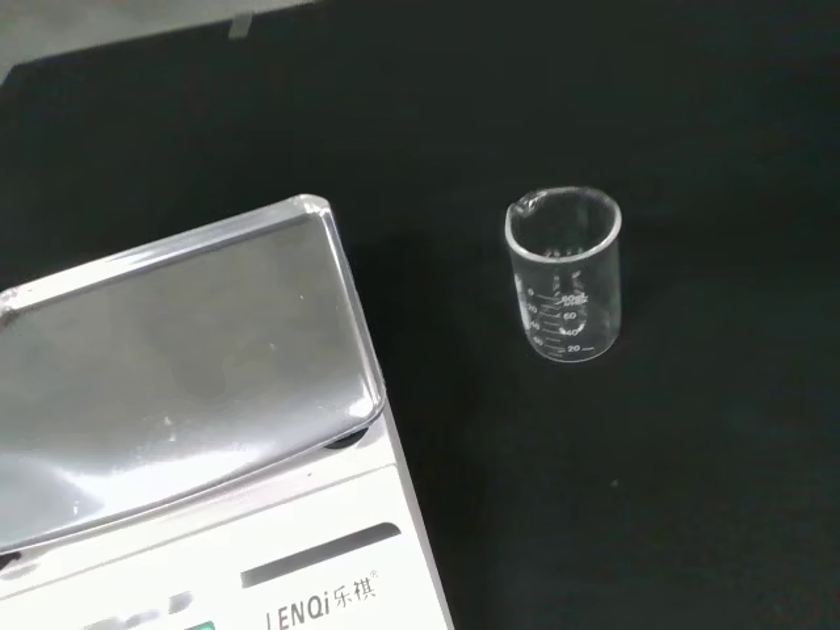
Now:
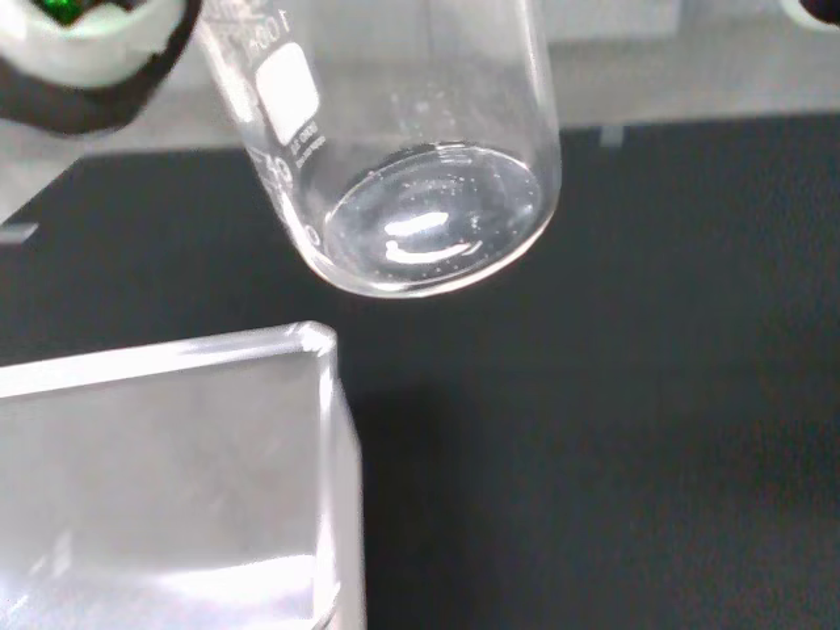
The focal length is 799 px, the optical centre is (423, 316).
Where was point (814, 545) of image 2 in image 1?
[724, 300]
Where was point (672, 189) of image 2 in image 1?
[582, 19]
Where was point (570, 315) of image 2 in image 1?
[511, 152]
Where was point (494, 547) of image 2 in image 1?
[482, 347]
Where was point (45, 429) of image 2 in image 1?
[104, 317]
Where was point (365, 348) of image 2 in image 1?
[340, 209]
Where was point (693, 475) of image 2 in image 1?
[628, 265]
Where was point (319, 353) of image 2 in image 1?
[321, 213]
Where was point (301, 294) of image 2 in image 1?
[269, 171]
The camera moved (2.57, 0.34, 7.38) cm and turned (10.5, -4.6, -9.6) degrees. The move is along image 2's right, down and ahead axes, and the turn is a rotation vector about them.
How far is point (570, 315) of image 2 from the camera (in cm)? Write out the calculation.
Same point in image 1: (511, 152)
Lens distortion: small
Corrected for the turn = (511, 152) rotated by (-10.5, 4.6, 9.6) degrees = (588, 321)
Shift in x = 588 - 570 = 18 px
Pixels from centre = 588 - 423 = 165 px
Depth = (focal length * move right - pixels from centre * move ahead) / shift = (799 * 2.57 - 165 * 7.38) / 18 = (2053.43 - 1217.7) / 18 = 835.73 / 18 = 46.4 cm
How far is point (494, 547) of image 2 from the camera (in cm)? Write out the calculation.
Same point in image 1: (482, 347)
Lens distortion: small
Corrected for the turn = (482, 347) rotated by (-10.5, 4.6, 9.6) degrees = (530, 512)
Shift in x = 530 - 494 = 36 px
Pixels from centre = 530 - 423 = 107 px
Depth = (focal length * move right - pixels from centre * move ahead) / shift = (799 * 2.57 - 107 * 7.38) / 36 = (2053.43 - 789.66) / 36 = 1263.77 / 36 = 35.1 cm
